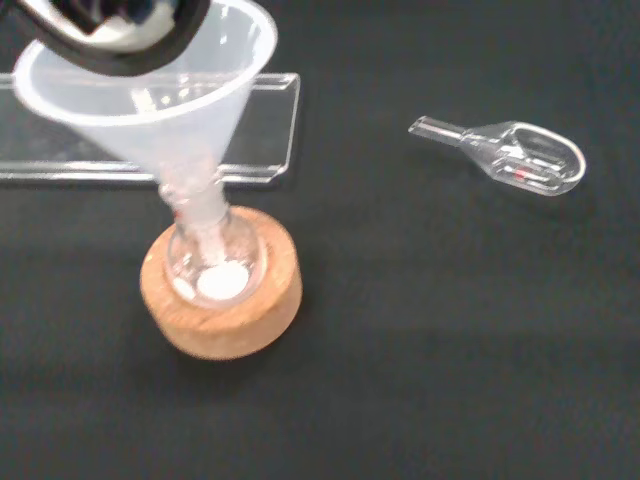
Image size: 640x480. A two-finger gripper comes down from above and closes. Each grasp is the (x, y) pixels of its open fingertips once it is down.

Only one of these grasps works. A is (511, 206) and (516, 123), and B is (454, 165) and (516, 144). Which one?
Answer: A

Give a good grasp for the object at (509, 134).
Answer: [[539, 205], [564, 136]]

